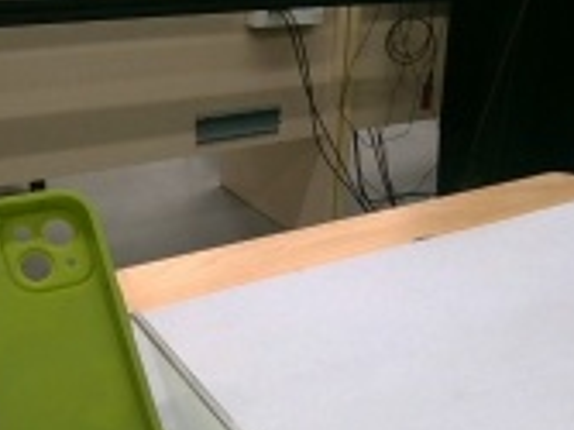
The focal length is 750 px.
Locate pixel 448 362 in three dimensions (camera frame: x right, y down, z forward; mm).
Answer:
(89, 82, 413)

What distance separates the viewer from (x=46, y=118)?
1459mm

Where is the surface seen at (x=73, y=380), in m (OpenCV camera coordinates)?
(-0.083, 0.064, 0.283)

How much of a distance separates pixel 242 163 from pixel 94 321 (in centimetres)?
195.9

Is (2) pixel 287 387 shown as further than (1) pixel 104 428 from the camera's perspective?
Yes

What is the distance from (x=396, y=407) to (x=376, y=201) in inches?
64.56

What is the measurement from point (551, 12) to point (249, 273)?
121.2cm

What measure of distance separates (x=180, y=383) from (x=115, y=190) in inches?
82.05

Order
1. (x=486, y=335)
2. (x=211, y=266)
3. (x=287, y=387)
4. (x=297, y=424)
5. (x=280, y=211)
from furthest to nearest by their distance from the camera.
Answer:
(x=280, y=211) > (x=211, y=266) > (x=486, y=335) > (x=287, y=387) > (x=297, y=424)

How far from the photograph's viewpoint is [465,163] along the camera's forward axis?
1.713m

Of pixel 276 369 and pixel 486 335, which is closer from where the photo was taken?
pixel 276 369

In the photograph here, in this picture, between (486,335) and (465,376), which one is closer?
(465,376)

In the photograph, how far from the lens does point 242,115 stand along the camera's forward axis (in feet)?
5.559

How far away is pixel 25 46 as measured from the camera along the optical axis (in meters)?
1.384

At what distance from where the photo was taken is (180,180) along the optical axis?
240.0 cm

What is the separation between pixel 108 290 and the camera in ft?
0.991

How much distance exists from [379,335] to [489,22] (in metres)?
1.269

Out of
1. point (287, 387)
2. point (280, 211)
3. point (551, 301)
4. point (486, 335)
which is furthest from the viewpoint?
point (280, 211)

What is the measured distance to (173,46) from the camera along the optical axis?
1.540 metres

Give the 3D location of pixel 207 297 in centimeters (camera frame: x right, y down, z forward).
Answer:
(-5.0, 5.3, 47.0)

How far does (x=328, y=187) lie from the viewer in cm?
192.9

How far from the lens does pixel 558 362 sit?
0.418m

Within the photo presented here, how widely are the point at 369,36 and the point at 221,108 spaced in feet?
1.356
